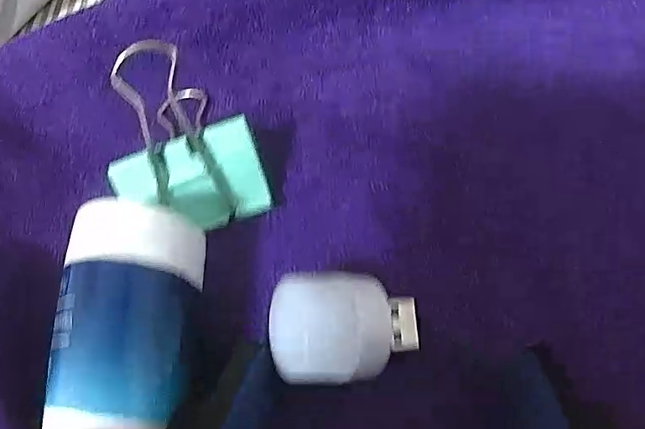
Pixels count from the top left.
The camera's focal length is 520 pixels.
Ranked by vertical place in the image, with rank 1 nearest the top edge, which of the small frosted white cap at pixel [328, 319] or the mint green binder clip has the higher-numbered rank?
A. the mint green binder clip B. the small frosted white cap
=> B. the small frosted white cap
As the camera sees it, on which side, left or right, is the small frosted white cap at pixel [328, 319] free to be touched without a sideways swipe also catching the mint green binder clip?
A. right B. left
=> A. right
Sweeping across the picture rightward, which of the white lid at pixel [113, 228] or the small frosted white cap at pixel [328, 319] gets touched last?
A. the small frosted white cap B. the white lid
=> A. the small frosted white cap
Would the purple towel at pixel [472, 134] be left of centre in a horizontally flipped copy of this image?
A. no B. yes
=> B. yes
If the robot kept only the right half of the image, would the mint green binder clip still be visible?
A. no B. yes
=> A. no
Suppose two copies of the white lid slid sideways at the same speed in opposite directions. Which way, right or left, is the one that exits the photo last going?
A. right B. left
=> A. right
